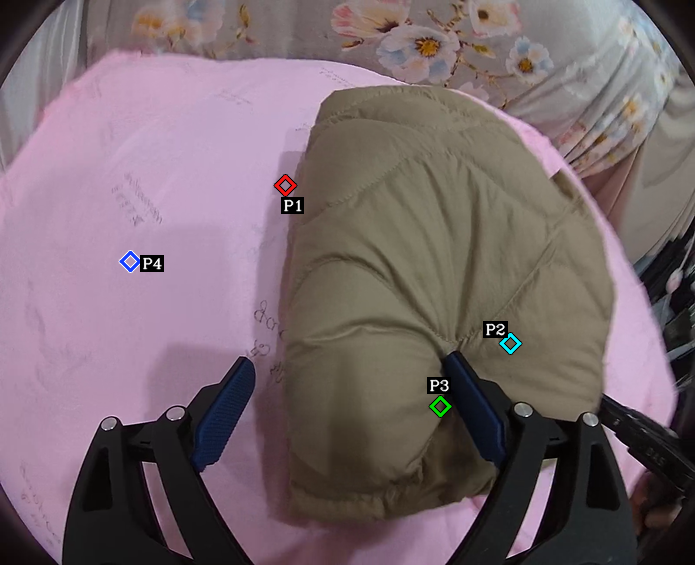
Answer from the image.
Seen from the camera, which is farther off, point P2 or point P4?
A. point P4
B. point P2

A

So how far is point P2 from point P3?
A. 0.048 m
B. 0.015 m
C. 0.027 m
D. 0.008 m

A

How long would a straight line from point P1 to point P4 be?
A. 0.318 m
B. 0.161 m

B

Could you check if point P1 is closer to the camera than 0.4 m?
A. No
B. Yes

B

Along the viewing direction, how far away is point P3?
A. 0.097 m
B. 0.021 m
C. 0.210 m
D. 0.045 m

A

